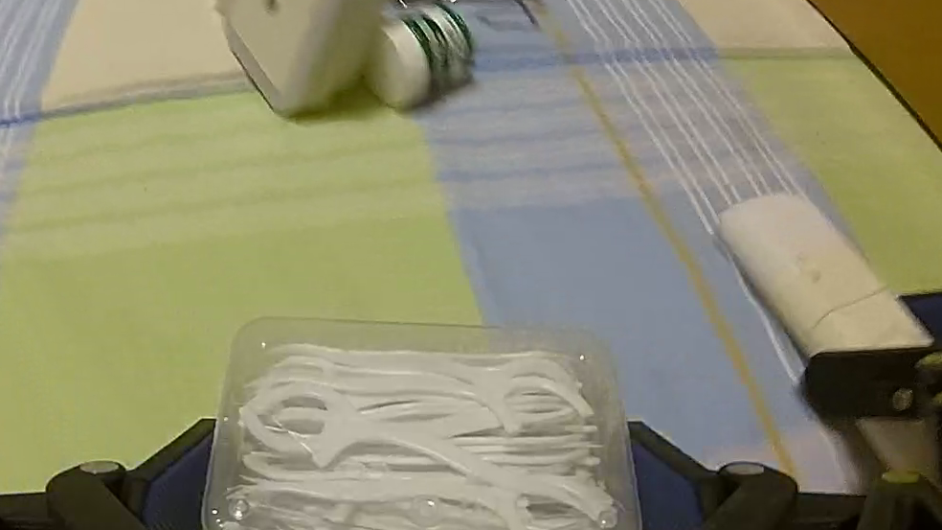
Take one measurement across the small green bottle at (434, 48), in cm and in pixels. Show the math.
Physical span ≈ 4.0 cm
Edge pixels: (371, 75), (471, 33)
Apparent span = √((471 − 371)² + (75 − 33)²) = 108 px
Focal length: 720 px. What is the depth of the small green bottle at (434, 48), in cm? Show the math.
Depth = focal length × physical span / apparent span = 720 × 4.0 / 108 = 26.7 cm
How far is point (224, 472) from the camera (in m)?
0.129
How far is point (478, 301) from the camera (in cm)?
20.4
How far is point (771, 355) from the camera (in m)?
0.196
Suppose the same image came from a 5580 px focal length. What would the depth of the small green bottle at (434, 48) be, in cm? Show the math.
Depth = focal length × physical span / apparent span = 5580 × 4.0 / 108 = 206.7 cm
